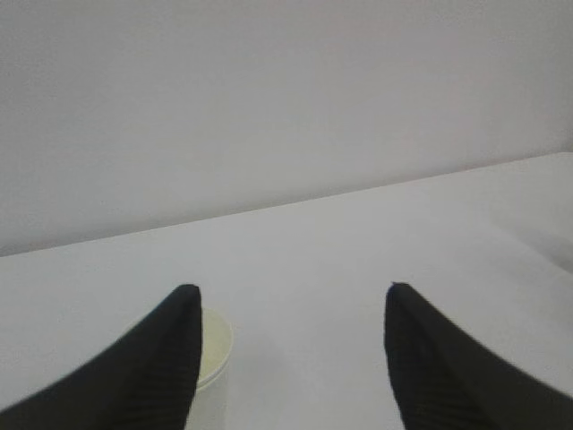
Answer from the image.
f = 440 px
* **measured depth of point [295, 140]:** 59.7cm.
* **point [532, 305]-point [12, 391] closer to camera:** Point [12, 391].
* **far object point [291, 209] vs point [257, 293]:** Point [291, 209].
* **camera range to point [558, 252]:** 50.5cm.
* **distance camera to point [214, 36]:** 49.1cm.
